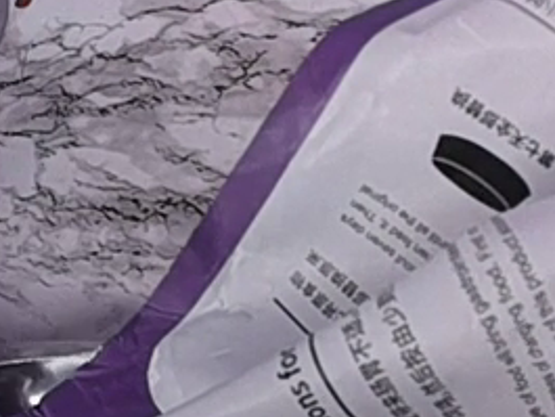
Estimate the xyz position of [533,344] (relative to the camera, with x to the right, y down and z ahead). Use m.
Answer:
(0.031, 0.016, 0.083)

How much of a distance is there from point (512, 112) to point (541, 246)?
0.033 m

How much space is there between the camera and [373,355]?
8.9cm

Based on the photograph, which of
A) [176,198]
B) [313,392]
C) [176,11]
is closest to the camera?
[313,392]

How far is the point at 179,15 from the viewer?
1.009ft

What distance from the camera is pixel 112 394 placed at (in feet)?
0.440

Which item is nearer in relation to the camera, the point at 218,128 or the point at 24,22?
the point at 218,128

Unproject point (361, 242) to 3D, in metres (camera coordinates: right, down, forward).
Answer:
(0.015, 0.006, 0.125)

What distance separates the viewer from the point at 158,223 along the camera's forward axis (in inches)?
11.16

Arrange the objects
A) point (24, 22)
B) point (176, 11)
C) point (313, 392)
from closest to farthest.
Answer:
point (313, 392)
point (176, 11)
point (24, 22)

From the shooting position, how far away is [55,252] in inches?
11.57

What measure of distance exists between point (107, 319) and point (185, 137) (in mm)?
80

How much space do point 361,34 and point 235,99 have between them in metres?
0.171

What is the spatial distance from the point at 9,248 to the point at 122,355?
0.184m

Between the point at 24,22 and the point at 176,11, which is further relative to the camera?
the point at 24,22

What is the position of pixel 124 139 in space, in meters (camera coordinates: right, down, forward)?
(-0.064, -0.029, 0.299)

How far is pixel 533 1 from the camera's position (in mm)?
110

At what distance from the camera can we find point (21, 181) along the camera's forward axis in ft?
1.016

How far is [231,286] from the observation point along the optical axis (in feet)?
0.444

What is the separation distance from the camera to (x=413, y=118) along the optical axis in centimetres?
11.8

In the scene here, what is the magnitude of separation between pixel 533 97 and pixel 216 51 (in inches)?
8.08

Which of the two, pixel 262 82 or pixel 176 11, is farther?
pixel 176 11
